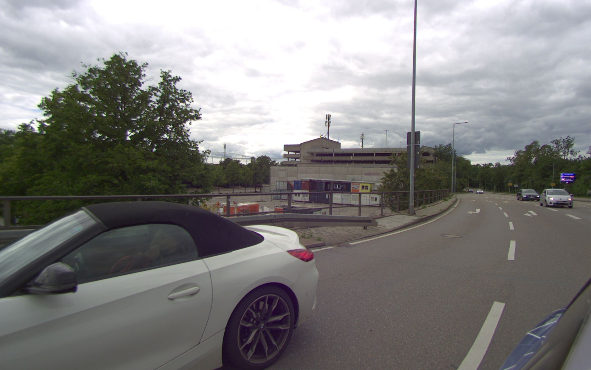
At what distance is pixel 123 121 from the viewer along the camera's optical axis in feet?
53.5

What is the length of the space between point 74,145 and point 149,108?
435cm

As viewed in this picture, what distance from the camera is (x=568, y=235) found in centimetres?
955

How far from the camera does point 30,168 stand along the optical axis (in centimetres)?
1968

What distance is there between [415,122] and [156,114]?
15.3 m

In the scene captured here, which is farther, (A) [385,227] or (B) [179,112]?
(B) [179,112]

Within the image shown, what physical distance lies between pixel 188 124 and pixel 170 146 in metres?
2.50

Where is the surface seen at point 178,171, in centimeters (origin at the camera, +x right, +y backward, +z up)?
(-630, -1697, 53)

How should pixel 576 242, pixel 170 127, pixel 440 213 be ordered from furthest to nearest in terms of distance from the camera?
pixel 170 127, pixel 440 213, pixel 576 242

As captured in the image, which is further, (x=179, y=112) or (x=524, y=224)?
(x=179, y=112)

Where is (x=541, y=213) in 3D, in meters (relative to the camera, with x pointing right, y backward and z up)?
(14.00, -17.09, -1.73)

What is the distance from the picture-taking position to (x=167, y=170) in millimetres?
16364

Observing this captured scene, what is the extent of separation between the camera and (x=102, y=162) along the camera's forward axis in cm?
1643

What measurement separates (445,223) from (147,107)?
15.9 metres

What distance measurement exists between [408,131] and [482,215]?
235 inches

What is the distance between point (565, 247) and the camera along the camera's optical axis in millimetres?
7459

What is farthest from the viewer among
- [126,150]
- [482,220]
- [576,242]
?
[126,150]

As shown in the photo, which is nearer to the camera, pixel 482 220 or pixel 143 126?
pixel 482 220

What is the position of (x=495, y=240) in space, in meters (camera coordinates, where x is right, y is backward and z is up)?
(5.66, -8.46, -1.58)

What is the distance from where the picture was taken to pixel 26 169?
64.0ft

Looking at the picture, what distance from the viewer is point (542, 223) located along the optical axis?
41.5 feet

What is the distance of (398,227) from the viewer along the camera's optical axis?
10.8 metres

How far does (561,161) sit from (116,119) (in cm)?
10120
